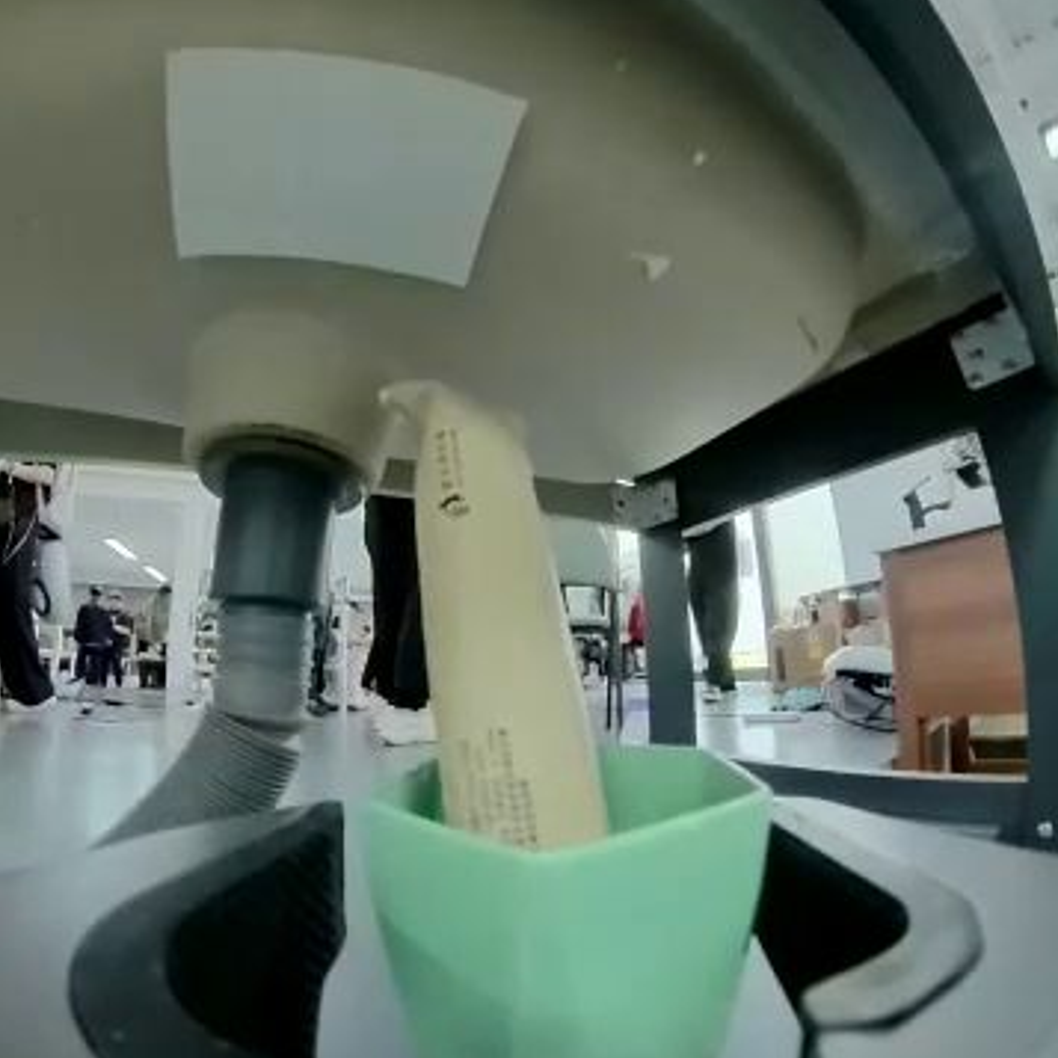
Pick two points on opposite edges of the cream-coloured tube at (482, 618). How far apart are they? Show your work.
Physical size ≈ 3.0 cm
Edge pixels: (425, 625), (560, 610)
Size in the image = sqrt((560 - 425)^2 + (625 - 610)^2) = 136 px
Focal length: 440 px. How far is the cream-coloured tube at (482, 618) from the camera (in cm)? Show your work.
Depth = focal length * physical size / size in the image = 440 * 3.0 / 136 = 9.7 cm
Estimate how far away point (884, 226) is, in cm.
16.3
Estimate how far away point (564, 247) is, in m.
0.114
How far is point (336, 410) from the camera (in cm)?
12.8
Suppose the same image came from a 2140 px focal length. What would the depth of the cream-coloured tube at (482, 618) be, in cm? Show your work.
Depth = focal length * physical size / size in the image = 2140 * 3.0 / 136 = 47.2 cm
